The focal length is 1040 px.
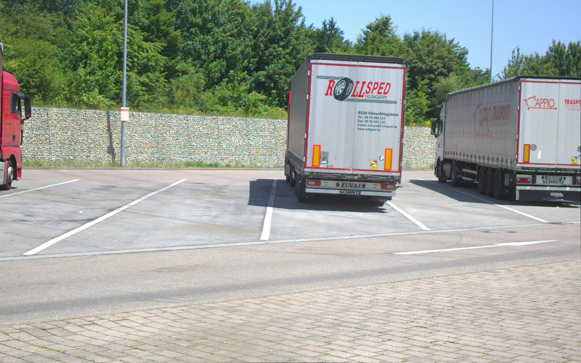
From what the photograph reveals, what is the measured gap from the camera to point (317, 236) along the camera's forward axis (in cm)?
2005

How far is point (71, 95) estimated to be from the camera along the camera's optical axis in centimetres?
4892

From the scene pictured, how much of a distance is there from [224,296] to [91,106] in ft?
132

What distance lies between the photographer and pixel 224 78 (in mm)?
56859

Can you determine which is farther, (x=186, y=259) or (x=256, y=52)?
(x=256, y=52)

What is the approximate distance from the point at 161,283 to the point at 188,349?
4787 mm

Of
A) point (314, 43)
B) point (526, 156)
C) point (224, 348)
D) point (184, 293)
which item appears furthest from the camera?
point (314, 43)

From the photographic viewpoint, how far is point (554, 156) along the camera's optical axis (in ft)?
105

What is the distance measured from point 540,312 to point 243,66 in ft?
160

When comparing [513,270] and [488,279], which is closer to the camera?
[488,279]

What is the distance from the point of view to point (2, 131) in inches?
1087

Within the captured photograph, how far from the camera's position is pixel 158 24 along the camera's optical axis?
5521 cm

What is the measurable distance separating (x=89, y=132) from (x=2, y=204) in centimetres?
2311

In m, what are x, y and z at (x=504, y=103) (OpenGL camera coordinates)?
(7.38, 2.51, -35.36)

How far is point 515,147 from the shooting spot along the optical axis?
33264 millimetres

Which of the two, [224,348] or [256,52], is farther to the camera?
[256,52]

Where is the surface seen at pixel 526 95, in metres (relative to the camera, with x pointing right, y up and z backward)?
(7.36, 2.52, -32.07)

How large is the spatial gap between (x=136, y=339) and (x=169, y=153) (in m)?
43.0

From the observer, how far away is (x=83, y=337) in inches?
306

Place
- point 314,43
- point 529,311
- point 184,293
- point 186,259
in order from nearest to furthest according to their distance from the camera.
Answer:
point 529,311, point 184,293, point 186,259, point 314,43

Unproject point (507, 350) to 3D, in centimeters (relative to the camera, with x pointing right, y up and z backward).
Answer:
(164, -128, -777)

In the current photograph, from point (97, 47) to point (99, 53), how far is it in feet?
2.88

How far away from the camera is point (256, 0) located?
203 ft
